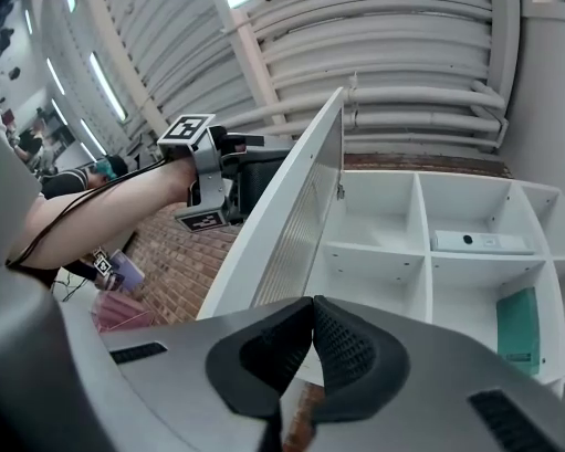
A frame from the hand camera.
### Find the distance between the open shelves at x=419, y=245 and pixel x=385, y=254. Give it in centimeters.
11.9

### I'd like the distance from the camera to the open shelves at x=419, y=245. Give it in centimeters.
38.3

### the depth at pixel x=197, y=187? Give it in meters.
0.207

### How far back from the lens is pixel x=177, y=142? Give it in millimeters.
189

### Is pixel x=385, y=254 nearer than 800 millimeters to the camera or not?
yep

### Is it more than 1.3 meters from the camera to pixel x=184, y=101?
yep

